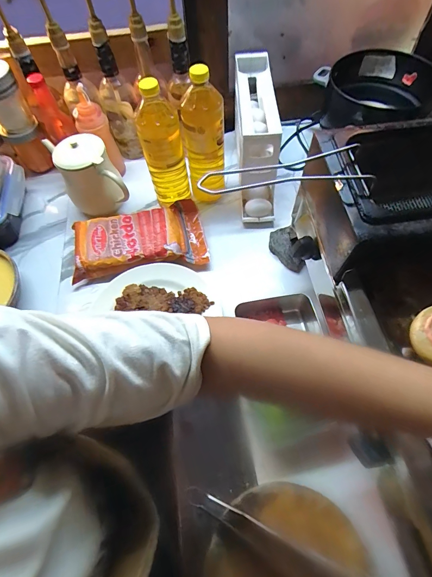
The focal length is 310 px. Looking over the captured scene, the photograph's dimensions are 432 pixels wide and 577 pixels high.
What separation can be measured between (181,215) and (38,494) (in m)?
0.56

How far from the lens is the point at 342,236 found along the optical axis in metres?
0.40

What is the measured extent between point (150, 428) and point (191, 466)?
0.281ft

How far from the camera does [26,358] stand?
182 millimetres

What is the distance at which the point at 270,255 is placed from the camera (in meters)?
0.65

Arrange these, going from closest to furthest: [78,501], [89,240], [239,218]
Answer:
[78,501] < [89,240] < [239,218]

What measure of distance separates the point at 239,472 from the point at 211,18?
0.81 metres

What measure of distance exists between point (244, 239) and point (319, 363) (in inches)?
19.01

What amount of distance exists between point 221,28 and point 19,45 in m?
0.39

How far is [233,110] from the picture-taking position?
80.2 cm

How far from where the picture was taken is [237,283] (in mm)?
638

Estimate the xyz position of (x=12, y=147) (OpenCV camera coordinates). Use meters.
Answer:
(-0.477, -0.331, 0.735)

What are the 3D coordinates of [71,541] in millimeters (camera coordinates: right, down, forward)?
(-93, 162, 201)

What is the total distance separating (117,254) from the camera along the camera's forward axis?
60.6cm

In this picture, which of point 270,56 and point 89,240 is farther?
point 270,56

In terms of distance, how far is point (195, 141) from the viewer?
58.7 centimetres

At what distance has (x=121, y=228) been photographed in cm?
63.9

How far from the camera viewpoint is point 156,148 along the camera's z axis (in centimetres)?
56.1

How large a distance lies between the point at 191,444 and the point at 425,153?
1.873 ft

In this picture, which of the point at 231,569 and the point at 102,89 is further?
the point at 102,89

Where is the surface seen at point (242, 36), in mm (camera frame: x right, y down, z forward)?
(59, -552, 688)

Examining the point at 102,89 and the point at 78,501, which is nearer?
the point at 78,501

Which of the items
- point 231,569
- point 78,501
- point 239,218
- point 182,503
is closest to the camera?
point 78,501
